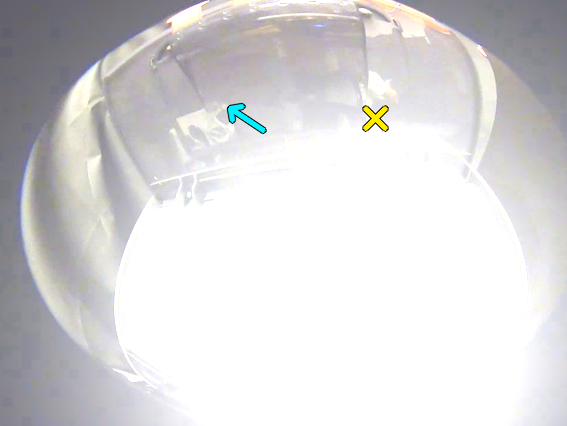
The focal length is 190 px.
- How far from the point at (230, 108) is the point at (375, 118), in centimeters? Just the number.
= 11.3
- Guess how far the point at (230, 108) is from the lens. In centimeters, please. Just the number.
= 12.8
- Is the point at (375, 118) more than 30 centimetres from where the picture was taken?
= No.
